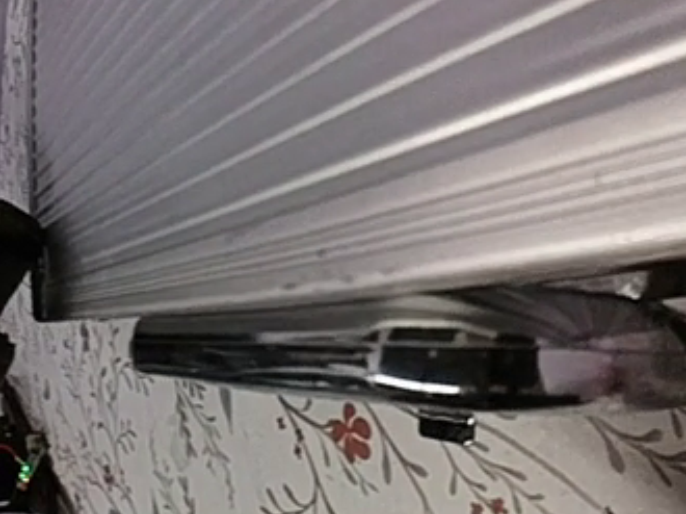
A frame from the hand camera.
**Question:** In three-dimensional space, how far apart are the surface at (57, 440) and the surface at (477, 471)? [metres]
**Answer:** 0.402 metres

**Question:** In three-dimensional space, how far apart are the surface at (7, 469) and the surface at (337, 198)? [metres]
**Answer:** 0.565 metres

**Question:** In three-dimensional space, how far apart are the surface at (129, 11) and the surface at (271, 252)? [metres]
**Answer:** 0.059 metres

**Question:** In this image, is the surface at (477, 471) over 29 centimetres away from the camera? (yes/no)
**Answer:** no

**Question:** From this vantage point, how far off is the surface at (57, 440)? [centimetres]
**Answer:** 45.7 centimetres

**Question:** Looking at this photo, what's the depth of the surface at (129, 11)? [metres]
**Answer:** 0.106 metres

